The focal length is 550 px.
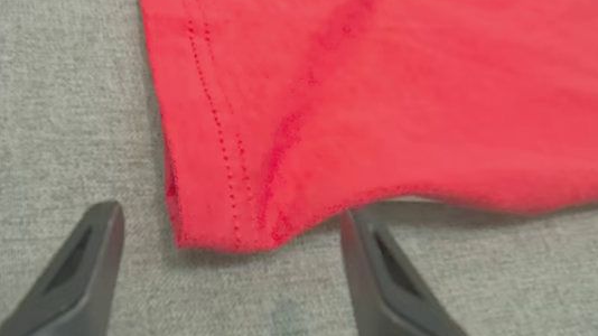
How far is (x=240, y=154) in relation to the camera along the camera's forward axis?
121mm

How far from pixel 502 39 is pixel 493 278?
9.0cm

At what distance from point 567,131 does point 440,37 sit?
4.8cm

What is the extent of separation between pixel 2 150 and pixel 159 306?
0.05m

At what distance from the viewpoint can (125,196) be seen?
0.12m

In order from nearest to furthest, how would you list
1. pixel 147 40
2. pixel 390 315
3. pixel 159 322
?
pixel 390 315, pixel 159 322, pixel 147 40

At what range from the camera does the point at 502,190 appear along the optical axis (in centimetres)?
15.1

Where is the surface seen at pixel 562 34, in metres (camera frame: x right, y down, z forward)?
(0.094, -0.048, 0.215)

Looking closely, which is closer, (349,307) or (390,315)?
(390,315)

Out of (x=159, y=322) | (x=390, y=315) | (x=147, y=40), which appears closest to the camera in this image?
(x=390, y=315)

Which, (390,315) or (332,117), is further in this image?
(332,117)

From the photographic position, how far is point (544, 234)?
0.16 m

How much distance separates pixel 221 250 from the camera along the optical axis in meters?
0.11

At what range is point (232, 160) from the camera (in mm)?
119

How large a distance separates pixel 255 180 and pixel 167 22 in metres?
0.05

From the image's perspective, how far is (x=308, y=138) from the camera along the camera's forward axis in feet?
0.45

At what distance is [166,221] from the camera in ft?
0.38

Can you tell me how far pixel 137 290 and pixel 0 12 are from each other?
78 millimetres

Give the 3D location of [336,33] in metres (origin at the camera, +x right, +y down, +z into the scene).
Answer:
(0.010, -0.039, 0.165)

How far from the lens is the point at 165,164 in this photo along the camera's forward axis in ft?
0.38

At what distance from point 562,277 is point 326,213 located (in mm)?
73

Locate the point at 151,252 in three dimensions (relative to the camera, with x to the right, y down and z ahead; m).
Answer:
(-0.031, 0.018, 0.111)
